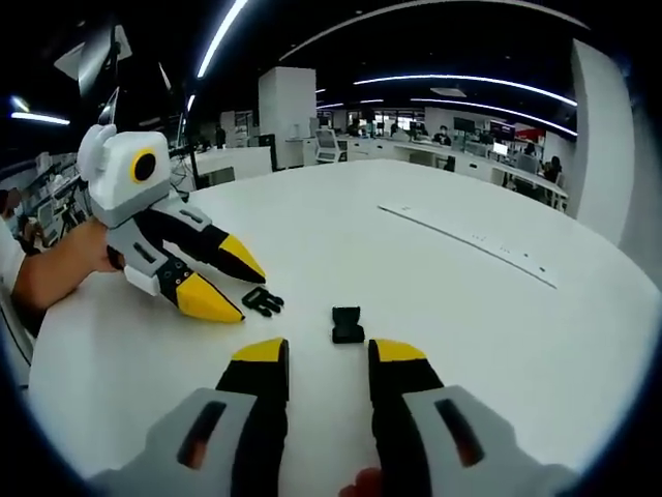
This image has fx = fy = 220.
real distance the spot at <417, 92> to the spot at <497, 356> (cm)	644
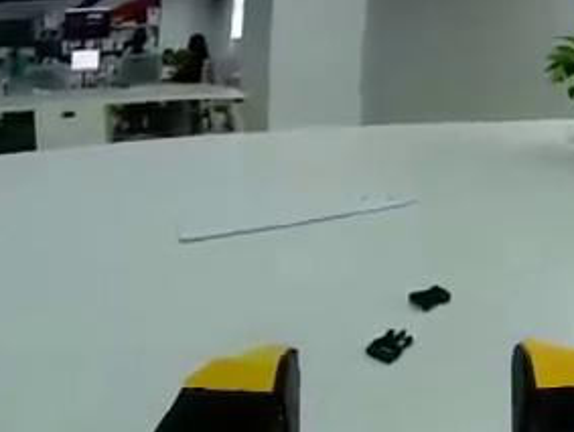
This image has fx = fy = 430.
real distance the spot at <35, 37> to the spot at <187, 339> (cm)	594
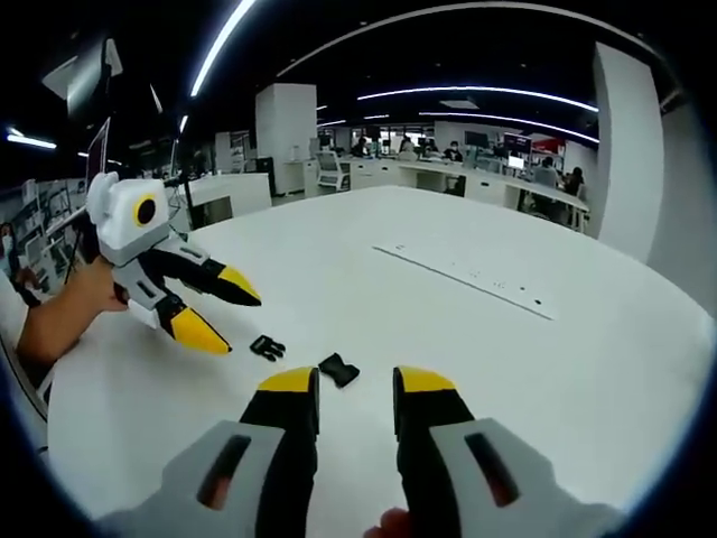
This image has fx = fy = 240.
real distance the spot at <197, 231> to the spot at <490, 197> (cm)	214
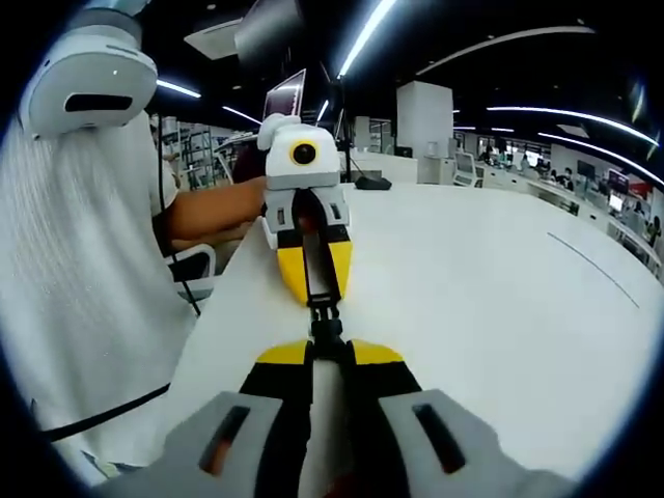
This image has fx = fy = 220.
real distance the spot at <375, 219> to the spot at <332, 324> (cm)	25
